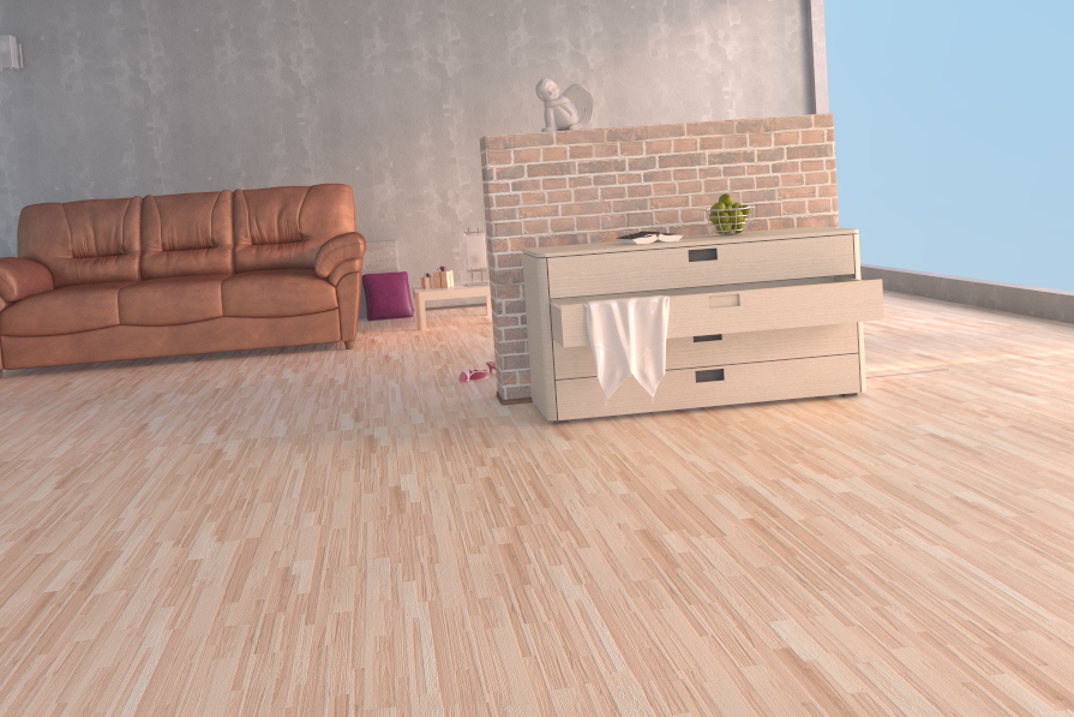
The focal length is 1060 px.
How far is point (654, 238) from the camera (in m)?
3.917
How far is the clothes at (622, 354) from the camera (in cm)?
356.9
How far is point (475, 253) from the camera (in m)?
6.859
